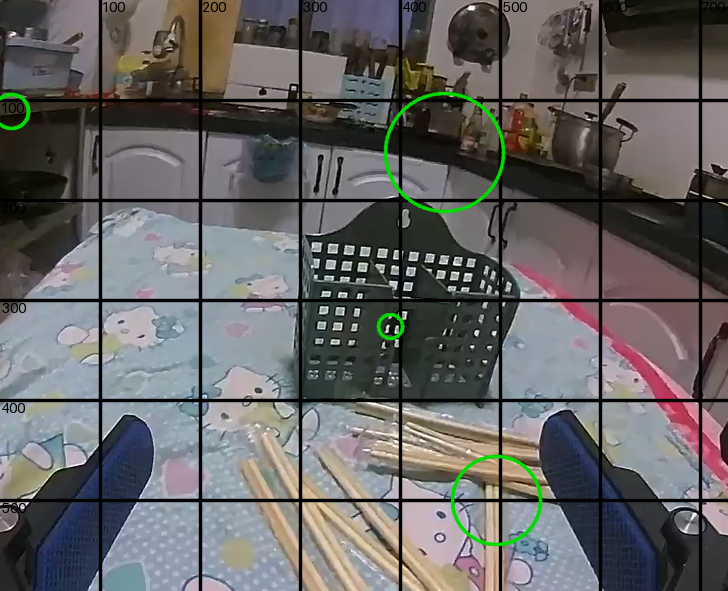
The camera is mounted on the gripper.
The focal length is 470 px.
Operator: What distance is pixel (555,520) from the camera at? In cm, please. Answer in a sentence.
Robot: From where the picture was taken, pixel (555,520) is about 28.5 centimeters away.
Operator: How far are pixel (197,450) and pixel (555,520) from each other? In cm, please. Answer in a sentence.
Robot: Measured in 3D, the distance from pixel (197,450) to pixel (555,520) is 25.3 centimeters.
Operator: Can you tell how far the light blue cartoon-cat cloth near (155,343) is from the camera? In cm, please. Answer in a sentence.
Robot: The image puts the light blue cartoon-cat cloth near (155,343) at a depth of 41.2 centimeters.
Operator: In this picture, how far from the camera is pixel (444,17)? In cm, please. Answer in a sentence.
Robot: Seen from the camera, pixel (444,17) lies at a depth of 187.7 centimeters.
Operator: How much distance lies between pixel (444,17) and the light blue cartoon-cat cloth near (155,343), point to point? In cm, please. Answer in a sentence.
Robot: Pixel (444,17) and the light blue cartoon-cat cloth near (155,343) sit about 205.0 centimeters from each other.
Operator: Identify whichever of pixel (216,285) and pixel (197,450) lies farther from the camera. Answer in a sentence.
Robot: Comparing pixel (216,285) with pixel (197,450), the object at greater depth is pixel (216,285).
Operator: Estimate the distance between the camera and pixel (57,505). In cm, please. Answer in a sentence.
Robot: The camera depth at pixel (57,505) is 6.5 centimeters.
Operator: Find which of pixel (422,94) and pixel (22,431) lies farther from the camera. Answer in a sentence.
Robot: In terms of distance to the camera, between pixel (422,94) and pixel (22,431) the larger belongs to pixel (422,94).
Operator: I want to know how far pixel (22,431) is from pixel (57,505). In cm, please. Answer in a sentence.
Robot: From pixel (22,431) to pixel (57,505) it is 27.0 centimeters.
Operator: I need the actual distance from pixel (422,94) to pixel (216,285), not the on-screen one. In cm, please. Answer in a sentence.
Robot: Measured point to point, pixel (422,94) and pixel (216,285) are 165.5 centimeters apart.
